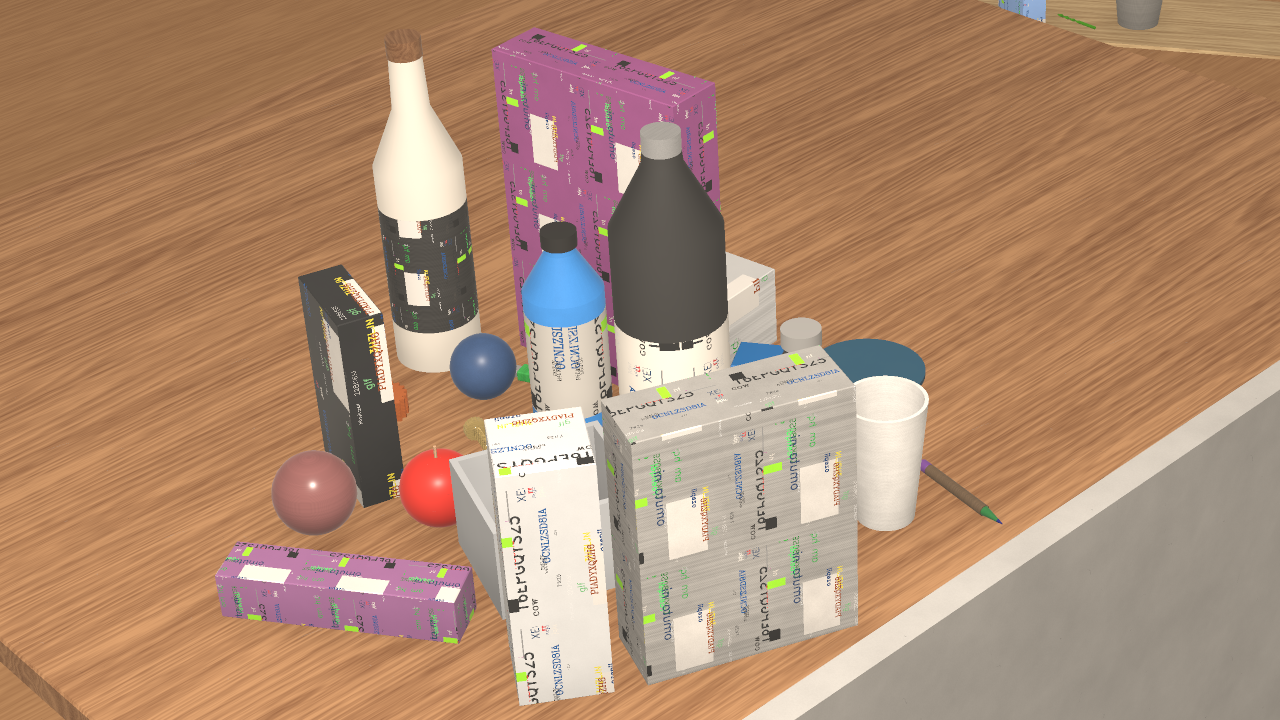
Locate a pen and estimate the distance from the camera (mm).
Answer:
[957,490], 1825 mm

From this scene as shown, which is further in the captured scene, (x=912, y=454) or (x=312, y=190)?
(x=312, y=190)

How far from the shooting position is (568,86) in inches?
73.56

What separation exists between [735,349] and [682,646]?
0.408 meters

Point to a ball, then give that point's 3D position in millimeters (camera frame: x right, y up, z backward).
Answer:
(483, 366), at (-131, -5, -1954)

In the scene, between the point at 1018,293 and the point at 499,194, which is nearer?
the point at 1018,293

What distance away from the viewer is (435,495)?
1.800 metres

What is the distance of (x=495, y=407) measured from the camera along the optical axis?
197.9cm

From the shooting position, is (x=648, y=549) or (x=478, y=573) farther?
(x=478, y=573)

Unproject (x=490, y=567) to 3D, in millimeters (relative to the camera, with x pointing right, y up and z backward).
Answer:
(-111, -154, -1728)

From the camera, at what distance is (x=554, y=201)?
194.3cm

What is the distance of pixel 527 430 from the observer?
1588 mm

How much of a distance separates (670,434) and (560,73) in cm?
42.6

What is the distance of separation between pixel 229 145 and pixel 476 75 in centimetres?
28.7

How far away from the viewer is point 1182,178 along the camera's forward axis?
2.255 metres

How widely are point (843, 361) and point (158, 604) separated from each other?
615 mm

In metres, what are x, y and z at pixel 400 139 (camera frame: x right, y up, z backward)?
(-0.198, 0.182, -1.930)

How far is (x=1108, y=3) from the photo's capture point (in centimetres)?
353.6

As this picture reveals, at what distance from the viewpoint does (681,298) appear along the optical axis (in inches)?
68.31
